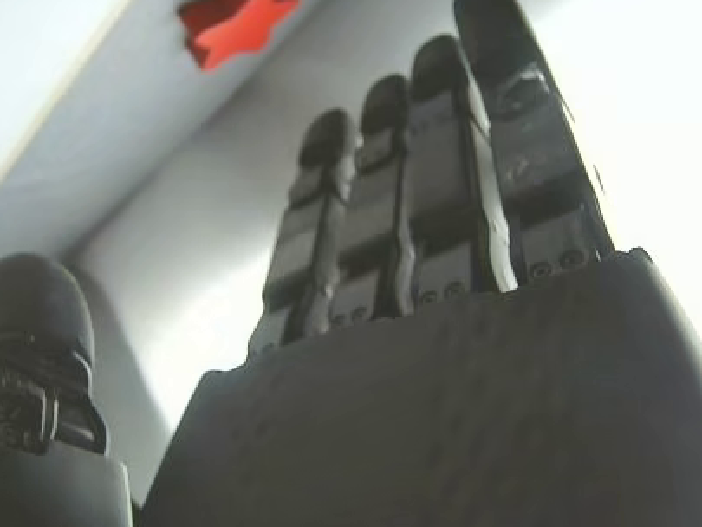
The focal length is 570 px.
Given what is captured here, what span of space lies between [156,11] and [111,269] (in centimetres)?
29.0

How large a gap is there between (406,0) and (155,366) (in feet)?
1.167

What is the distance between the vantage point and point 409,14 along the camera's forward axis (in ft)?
1.026

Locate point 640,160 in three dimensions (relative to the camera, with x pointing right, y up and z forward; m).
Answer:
(0.150, 0.054, 0.303)

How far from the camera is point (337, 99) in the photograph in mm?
348

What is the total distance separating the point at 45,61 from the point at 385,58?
0.603 ft

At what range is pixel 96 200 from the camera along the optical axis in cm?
39.2

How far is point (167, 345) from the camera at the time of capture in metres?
0.476

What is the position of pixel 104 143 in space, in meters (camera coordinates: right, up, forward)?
(-0.140, 0.069, 0.315)

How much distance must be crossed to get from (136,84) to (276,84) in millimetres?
107

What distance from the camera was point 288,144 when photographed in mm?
373

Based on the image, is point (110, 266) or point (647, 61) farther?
point (110, 266)

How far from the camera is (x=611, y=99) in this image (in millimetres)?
296

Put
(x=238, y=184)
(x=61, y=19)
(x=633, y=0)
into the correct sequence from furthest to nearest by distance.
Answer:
(x=238, y=184) > (x=633, y=0) > (x=61, y=19)

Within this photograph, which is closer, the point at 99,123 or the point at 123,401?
the point at 99,123

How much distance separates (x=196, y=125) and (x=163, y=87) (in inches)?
3.35

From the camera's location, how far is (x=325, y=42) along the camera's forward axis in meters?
0.339

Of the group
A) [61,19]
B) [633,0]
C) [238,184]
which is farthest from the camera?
[238,184]

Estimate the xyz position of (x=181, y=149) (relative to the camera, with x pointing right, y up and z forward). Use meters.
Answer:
(-0.124, 0.083, 0.406)

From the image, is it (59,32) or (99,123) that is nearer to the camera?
(59,32)

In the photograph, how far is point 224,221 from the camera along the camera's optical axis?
1.356ft

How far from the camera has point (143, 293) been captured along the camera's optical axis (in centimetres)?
46.7

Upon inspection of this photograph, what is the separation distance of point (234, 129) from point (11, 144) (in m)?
0.158
